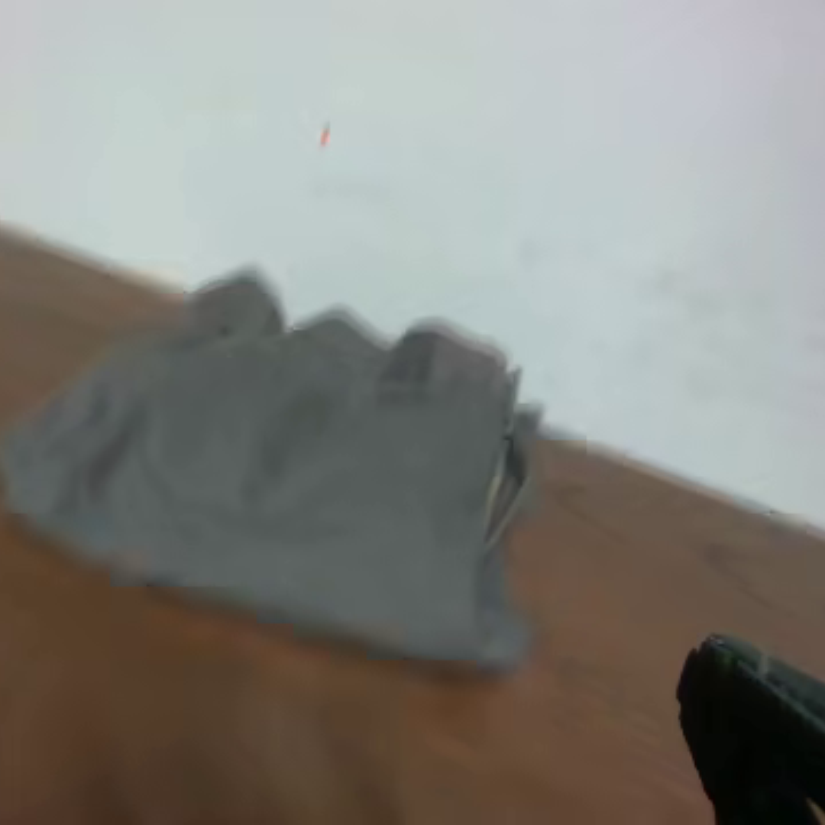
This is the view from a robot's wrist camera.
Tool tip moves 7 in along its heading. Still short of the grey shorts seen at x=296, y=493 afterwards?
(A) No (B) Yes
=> B
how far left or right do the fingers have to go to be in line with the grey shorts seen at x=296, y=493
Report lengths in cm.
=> Left by 2.0 cm.
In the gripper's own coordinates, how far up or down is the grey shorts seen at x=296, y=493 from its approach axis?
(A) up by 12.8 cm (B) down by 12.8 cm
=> B
